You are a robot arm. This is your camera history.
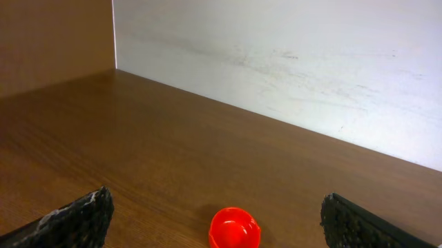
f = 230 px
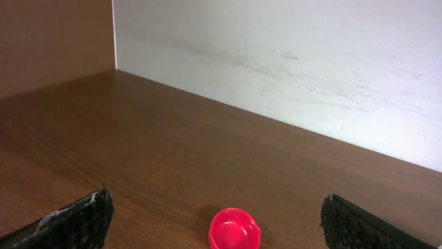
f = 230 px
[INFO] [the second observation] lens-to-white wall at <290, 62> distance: 55.8 cm
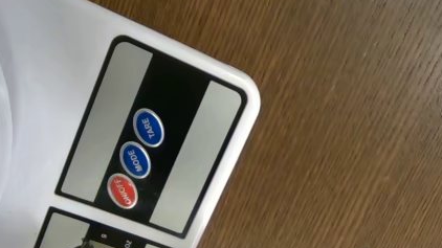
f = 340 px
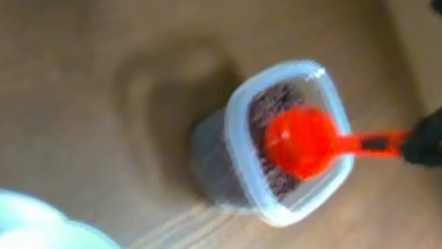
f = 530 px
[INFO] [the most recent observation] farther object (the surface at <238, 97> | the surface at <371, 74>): the surface at <371, 74>
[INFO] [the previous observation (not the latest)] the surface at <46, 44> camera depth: 12.8 cm
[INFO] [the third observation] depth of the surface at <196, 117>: 13.7 cm
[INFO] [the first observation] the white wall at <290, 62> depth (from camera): 55.8 cm
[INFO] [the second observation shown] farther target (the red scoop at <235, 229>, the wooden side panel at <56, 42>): the wooden side panel
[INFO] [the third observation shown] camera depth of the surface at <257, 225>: 15.9 cm
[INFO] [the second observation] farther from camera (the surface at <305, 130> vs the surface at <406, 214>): the surface at <305, 130>
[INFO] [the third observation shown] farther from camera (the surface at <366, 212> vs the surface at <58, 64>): the surface at <366, 212>
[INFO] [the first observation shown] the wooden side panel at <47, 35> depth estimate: 51.1 cm
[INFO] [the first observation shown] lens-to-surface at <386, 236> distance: 6.3 cm
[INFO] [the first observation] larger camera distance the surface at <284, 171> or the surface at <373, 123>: the surface at <373, 123>
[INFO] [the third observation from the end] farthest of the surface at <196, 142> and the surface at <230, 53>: the surface at <230, 53>
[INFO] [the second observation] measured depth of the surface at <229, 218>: 28.2 cm
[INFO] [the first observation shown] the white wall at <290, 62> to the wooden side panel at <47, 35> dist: 57.5 cm
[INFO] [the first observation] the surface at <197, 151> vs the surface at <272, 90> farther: the surface at <272, 90>
